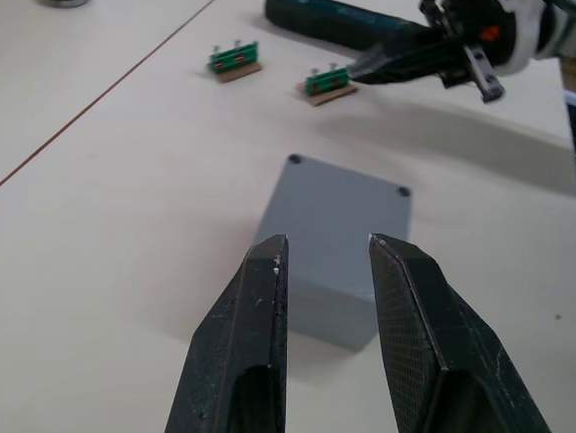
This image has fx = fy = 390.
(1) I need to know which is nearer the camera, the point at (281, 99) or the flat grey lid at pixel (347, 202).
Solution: the flat grey lid at pixel (347, 202)
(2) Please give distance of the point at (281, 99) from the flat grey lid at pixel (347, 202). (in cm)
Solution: approximately 17.0 centimetres
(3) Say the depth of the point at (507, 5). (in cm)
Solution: approximately 26.5 centimetres
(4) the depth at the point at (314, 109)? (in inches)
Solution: approximately 13.2 inches
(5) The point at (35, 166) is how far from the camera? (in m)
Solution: approximately 0.266 metres
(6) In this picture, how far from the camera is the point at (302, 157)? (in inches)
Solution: approximately 8.5 inches
